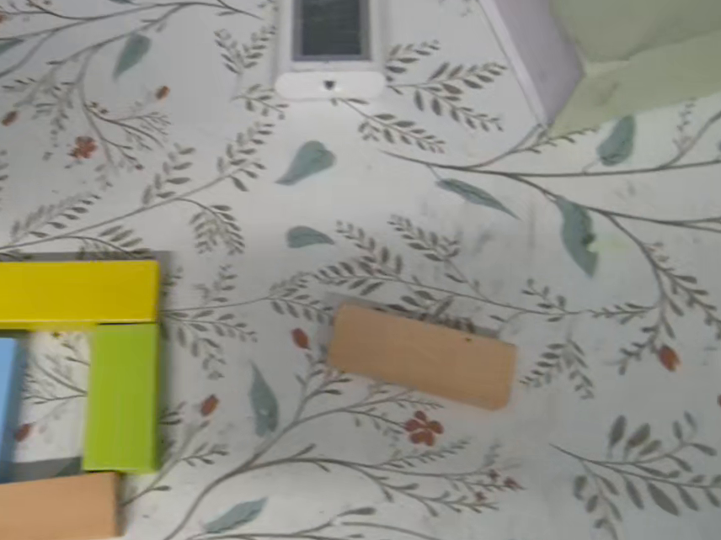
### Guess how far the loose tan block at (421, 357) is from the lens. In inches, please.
I'd estimate 9.8 in.

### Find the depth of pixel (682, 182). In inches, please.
I'd say 12.4 in.

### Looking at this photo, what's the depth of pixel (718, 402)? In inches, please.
It's roughly 10.7 in from the lens.

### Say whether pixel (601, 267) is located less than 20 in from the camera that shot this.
Yep

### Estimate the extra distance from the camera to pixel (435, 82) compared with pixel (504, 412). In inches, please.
by 2.7 in

